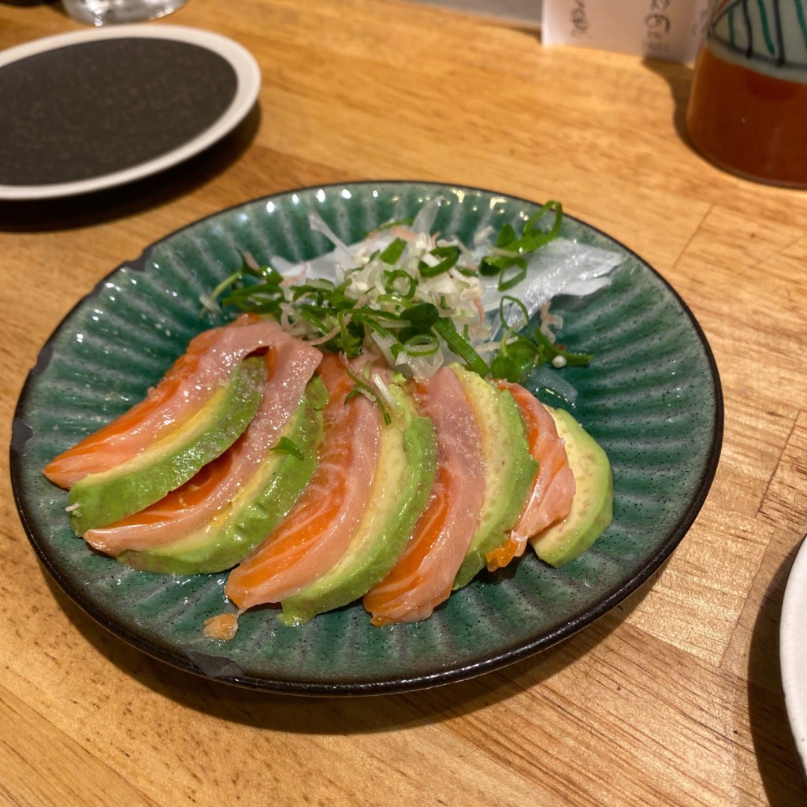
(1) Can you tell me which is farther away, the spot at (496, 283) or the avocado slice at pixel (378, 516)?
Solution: spot at (496, 283)
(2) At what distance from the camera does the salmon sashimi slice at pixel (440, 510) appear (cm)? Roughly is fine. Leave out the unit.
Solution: 29
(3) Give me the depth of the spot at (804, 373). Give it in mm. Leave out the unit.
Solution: 363
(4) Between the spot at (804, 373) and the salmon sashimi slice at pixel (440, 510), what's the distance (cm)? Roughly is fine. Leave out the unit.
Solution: 14
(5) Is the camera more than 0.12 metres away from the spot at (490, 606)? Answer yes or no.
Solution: yes
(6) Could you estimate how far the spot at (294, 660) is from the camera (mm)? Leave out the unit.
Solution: 272
